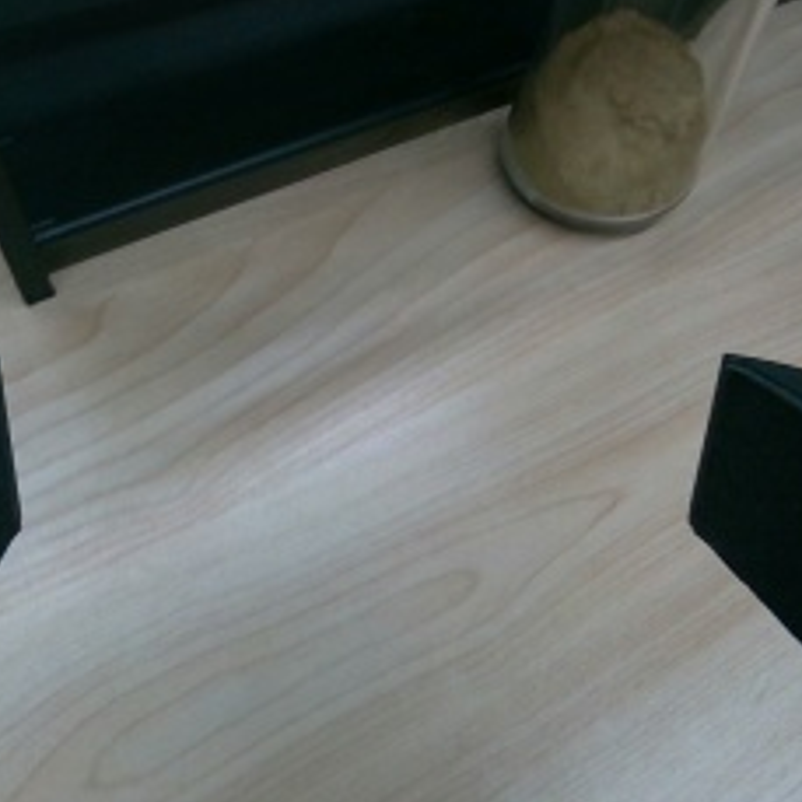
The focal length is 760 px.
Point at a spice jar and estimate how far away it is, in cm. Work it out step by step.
Position in the image: (625, 89)
Edges: (545, 42), (721, 112)
Apparent size = sqrt((721 - 545)**2 + (112 - 42)**2) = 189 px
Physical size ~ 5.3 cm
Distance = focal length * physical size / apparent size = 760 * 5.3 / 189 = 21.3 cm
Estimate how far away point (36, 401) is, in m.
0.206
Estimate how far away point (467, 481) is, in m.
0.195
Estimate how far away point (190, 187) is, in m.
0.237
